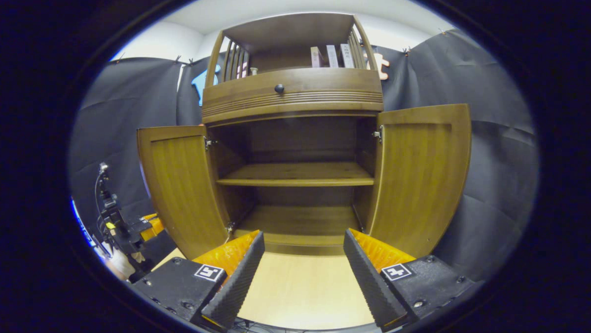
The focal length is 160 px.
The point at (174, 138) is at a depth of 0.350 m.
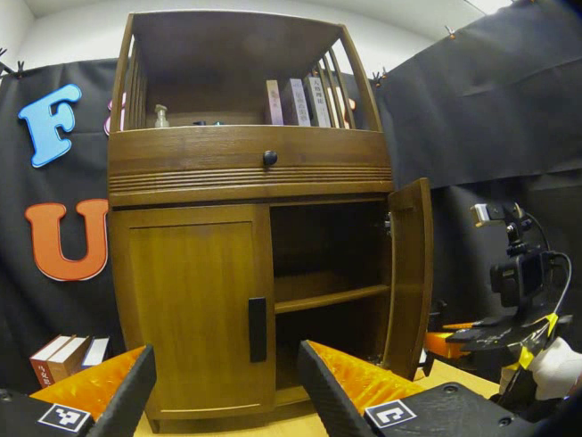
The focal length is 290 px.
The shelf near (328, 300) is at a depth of 0.512 m.
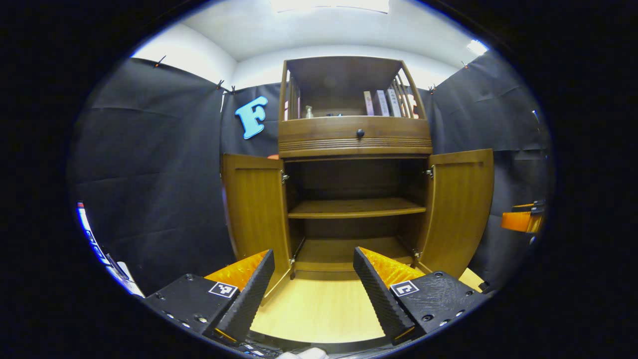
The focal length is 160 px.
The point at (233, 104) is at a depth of 0.982 m.
